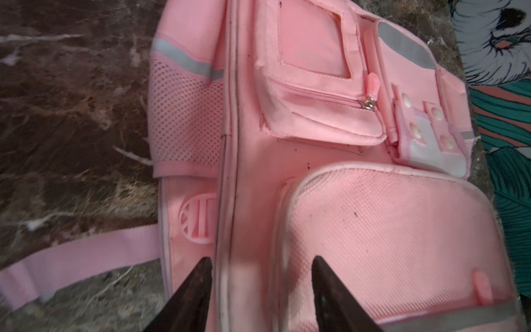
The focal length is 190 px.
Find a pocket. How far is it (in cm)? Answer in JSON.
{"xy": [318, 97], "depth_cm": 13.3}
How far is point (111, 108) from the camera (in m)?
0.155
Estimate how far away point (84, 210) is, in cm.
14.3
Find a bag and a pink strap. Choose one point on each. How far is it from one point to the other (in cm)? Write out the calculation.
Bag: at (312, 134), depth: about 12.5 cm
Pink strap: at (59, 265), depth: about 13.1 cm
Difference across the image: about 19.6 cm
Depth difference = 13.1 - 12.5 = 0.6 cm
Straight-line distance = sqrt(difference across the image^2 + depth difference^2) = sqrt(19.6^2 + 0.6^2) = 19.6 cm
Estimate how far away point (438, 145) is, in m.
0.181
